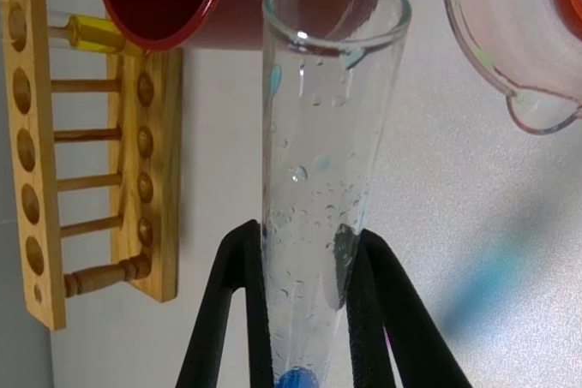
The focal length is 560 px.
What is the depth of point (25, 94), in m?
0.282
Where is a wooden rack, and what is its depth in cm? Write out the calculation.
Position in the image: (139, 86)
Endpoints: (12, 144), (179, 130)
Size in the image = sqrt((179 - 12)^2 + (144 - 130)^2) = 168 px
Real size ≈ 9.2 cm
Depth = focal length * real size / size in the image = 560 * 9.2 / 168 = 30.7 cm
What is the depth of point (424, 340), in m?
0.096
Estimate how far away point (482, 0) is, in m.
0.179
